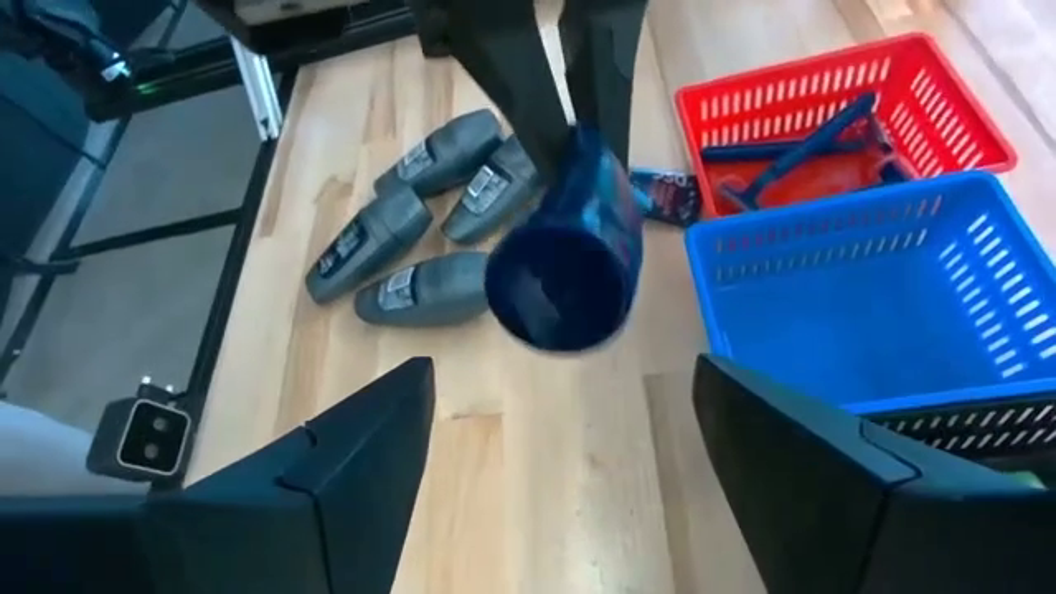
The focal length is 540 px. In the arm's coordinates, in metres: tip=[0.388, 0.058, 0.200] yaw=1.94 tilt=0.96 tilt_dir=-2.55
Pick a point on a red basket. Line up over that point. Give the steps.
Red basket: at (768, 104)
Going straight down, the gripper lands at: (577, 387)
Gap right in the picture ≈ 0.103 m
Gap up in the picture ≈ 0.253 m
Picture right, in the arm's axes = (cos(yaw), sin(yaw)) = (cos(1.94), sin(1.94)) = (-0.361, 0.933)
Picture up, in the arm's axes = (-sin(yaw), cos(yaw)) = (-0.933, -0.361)
Move = gap right * picture right + gap up * picture up = 0.103 * (-0.361, 0.933) + 0.253 * (-0.933, -0.361) = (-0.273, 0.005) m
Target = tip + move = (0.388, 0.058) + (-0.273, 0.005) = (0.115, 0.063) m
Length of the move = sqrt((-0.273)^2 + 0.005^2) = 0.273 m
Lined up to begin with (within 0.02 m)? 0.273 >= 0.02, so no
